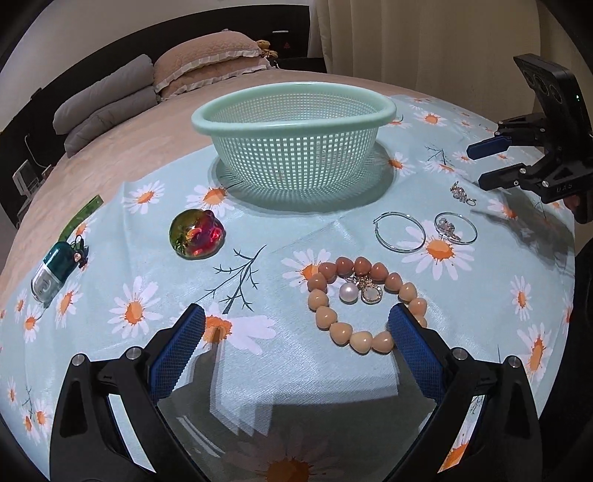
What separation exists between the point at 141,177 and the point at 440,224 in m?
0.365

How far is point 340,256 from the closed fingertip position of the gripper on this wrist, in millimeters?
44

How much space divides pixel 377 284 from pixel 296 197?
10.7cm

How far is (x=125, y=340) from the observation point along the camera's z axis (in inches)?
4.68

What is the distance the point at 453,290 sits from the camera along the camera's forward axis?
0.130 metres

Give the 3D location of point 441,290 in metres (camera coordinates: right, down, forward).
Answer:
(0.100, 0.034, 0.131)

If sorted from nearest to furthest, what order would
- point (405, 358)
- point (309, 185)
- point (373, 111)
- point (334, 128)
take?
point (405, 358) → point (334, 128) → point (309, 185) → point (373, 111)

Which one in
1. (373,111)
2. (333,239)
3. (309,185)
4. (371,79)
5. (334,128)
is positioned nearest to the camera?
(334,128)

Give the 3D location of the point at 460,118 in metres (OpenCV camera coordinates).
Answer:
(0.370, -0.276, 0.357)

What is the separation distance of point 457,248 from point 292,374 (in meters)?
0.155

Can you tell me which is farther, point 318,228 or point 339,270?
point 318,228

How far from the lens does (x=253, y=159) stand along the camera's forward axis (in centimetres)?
17.2

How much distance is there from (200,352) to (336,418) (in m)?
0.085

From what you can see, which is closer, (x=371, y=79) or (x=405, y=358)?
(x=405, y=358)

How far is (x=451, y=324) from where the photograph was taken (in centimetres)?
11.3

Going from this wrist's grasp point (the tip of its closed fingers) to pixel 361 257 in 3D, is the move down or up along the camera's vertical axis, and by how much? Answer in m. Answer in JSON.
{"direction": "up", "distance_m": 0.024}

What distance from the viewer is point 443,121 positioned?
1.059 ft

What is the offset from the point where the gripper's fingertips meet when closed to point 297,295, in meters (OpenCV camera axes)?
(0.001, -0.001, 0.009)

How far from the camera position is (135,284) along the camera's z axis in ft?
0.499

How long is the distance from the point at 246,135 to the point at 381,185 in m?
0.143

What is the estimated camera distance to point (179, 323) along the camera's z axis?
8.7 cm

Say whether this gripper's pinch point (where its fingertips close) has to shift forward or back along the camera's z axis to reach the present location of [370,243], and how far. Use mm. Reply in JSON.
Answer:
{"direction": "forward", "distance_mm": 37}

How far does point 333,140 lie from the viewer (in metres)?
0.151

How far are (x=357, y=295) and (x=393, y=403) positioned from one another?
0.070m

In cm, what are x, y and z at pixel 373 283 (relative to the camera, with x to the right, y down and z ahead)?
(5.0, 2.7, 14.0)

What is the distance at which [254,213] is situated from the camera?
7.69 inches

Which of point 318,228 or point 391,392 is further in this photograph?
point 318,228
